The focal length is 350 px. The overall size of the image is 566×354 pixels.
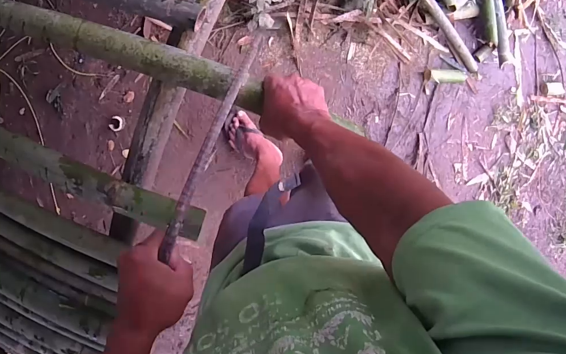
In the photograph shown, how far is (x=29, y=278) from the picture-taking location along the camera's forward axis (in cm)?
59.3

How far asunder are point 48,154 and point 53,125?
2.369ft

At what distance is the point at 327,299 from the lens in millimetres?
268

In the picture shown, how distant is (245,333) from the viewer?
281 mm

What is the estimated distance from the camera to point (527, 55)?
45.77 inches

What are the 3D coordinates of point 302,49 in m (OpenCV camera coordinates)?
(0.066, -0.415, 1.099)

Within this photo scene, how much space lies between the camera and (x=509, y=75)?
47.32 inches

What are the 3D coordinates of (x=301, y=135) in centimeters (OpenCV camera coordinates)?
(2.3, -5.1, 43.0)

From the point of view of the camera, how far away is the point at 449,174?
1.31 m

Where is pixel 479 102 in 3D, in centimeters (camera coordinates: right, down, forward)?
(78.3, -29.0, 122.2)

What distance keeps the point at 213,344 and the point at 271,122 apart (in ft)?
0.98

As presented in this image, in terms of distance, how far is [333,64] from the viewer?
112.9 centimetres

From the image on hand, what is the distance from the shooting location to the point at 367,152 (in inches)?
13.08

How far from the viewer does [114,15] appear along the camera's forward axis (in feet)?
3.36
